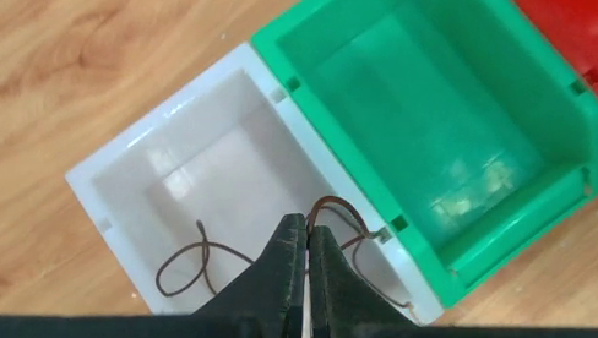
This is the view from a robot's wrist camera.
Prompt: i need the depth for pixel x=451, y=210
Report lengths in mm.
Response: I'd say 332 mm.

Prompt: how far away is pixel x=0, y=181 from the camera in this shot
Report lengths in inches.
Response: Close to 14.4 in.

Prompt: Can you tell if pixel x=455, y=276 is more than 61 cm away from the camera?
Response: no

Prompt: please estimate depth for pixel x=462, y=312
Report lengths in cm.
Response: Looks like 32.5 cm.

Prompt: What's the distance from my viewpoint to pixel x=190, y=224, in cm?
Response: Depth: 34.6 cm.

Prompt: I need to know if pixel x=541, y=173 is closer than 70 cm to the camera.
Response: yes

